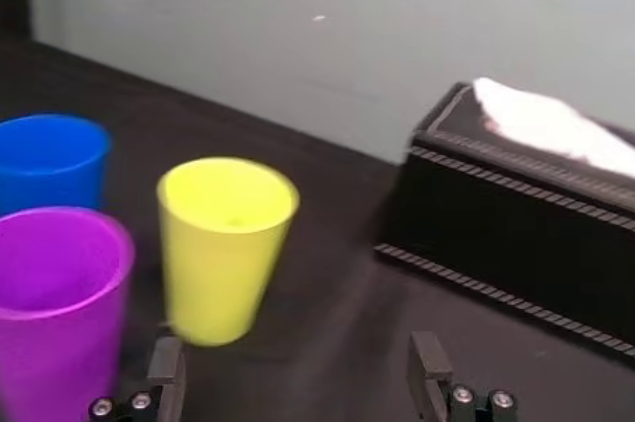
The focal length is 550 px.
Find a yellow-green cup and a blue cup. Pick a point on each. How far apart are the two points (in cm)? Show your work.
Yellow-green cup: pixel (225, 208), depth ≈ 30.0 cm
Blue cup: pixel (39, 159), depth ≈ 31.0 cm
Difference across the image ≈ 10.9 cm
Depth difference = 31.0 − 30.0 = 1.0 cm
Distance = √(difference across the image² + depth difference²) = √(10.9² + 1.0²) = 10.9 cm
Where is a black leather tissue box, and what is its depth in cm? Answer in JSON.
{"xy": [586, 250], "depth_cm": 29.8}
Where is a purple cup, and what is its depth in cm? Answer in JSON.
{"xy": [37, 280], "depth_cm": 24.8}
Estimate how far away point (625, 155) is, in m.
0.32
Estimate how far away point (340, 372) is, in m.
0.28
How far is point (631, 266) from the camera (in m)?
0.29
